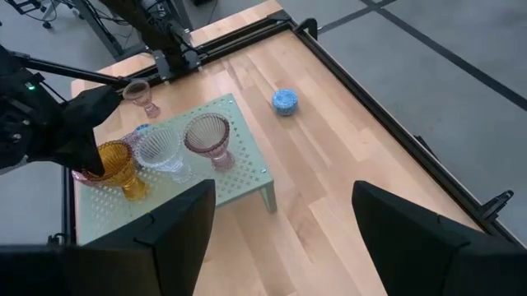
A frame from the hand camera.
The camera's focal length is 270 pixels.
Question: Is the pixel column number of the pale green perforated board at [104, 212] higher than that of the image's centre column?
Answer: no

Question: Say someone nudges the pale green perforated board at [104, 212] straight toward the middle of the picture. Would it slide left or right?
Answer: right

